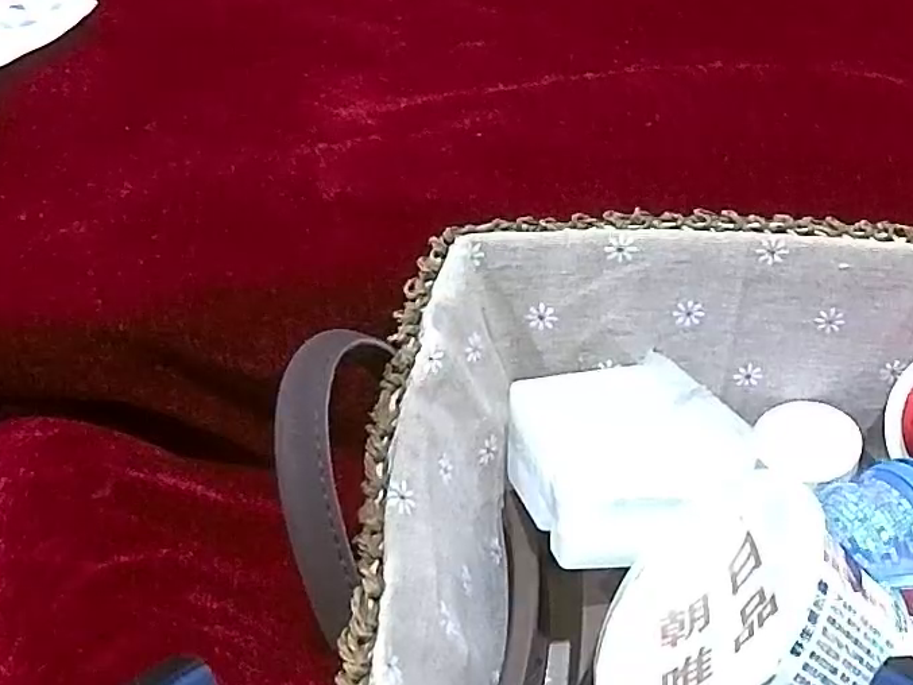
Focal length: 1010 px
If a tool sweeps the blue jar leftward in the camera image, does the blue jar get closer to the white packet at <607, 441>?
Yes
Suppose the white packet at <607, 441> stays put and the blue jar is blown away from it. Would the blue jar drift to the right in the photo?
Yes
